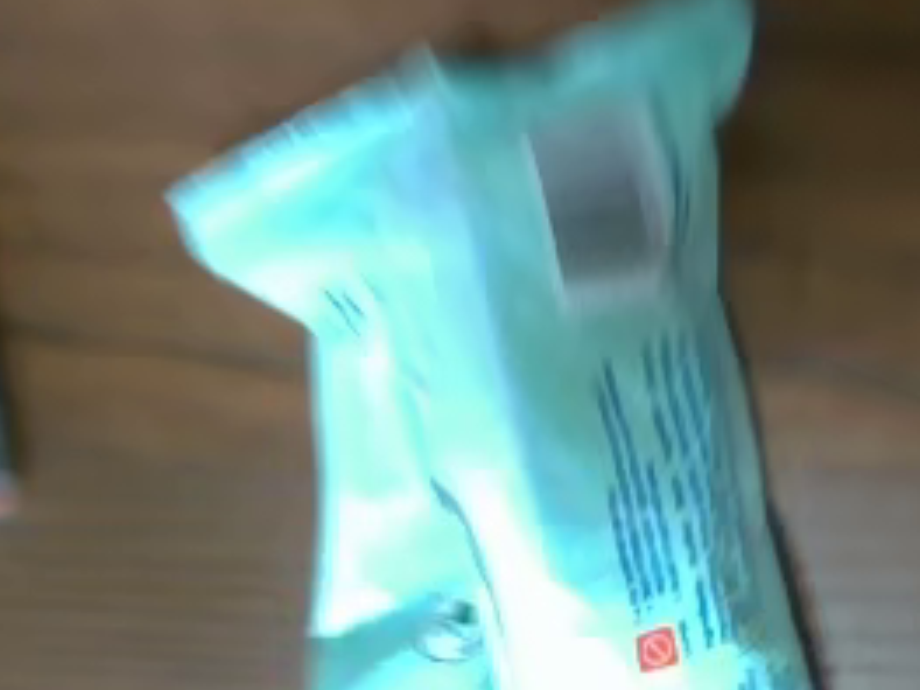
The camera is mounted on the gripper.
In the real world, how long is the barcode at [599, 162]?
2.4 cm

For my lab report, what is the width of the barcode at [599, 162]?
1.7 cm

